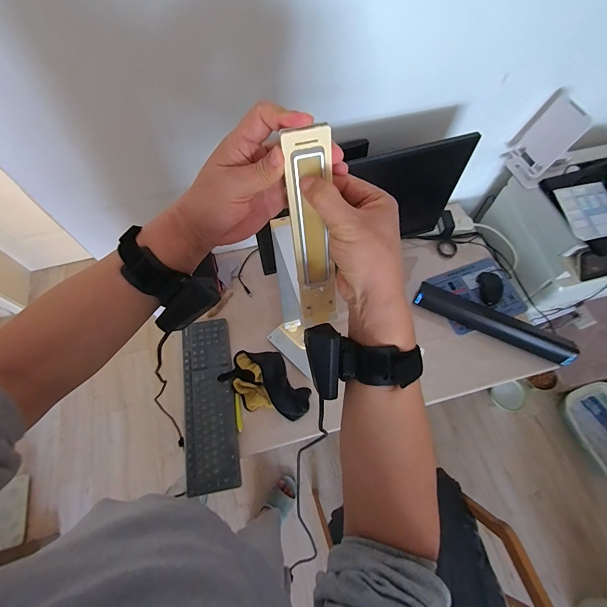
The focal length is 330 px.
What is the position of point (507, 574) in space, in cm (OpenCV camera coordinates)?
(78.6, 104.6, 126.4)

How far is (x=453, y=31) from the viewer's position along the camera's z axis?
0.63 m

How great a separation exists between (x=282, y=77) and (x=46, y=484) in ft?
6.24

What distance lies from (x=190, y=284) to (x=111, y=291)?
72 mm

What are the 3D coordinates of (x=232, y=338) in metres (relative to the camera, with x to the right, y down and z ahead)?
(-0.202, 0.101, 0.932)

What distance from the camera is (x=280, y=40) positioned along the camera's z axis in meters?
0.57

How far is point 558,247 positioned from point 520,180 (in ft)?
0.75

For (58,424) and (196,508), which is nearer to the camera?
(196,508)

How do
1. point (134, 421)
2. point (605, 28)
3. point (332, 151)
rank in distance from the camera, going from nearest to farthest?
1. point (332, 151)
2. point (605, 28)
3. point (134, 421)

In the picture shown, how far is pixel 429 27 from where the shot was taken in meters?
0.61

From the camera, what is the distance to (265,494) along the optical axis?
1.43m

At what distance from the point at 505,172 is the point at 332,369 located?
104.9 centimetres

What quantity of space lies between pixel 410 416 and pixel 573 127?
92.5cm

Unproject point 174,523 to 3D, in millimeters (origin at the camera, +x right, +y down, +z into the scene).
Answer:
(-203, 346, 514)

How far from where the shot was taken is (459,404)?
163.6 centimetres

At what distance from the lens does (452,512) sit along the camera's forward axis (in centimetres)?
99.6

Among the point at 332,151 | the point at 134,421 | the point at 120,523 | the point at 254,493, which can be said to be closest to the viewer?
the point at 332,151

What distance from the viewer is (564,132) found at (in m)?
0.82

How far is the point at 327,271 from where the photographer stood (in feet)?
1.19

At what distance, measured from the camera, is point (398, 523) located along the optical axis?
0.28m

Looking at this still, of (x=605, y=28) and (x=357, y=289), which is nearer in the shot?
(x=357, y=289)

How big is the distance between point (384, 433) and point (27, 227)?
2213 mm

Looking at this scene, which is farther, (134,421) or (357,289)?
(134,421)
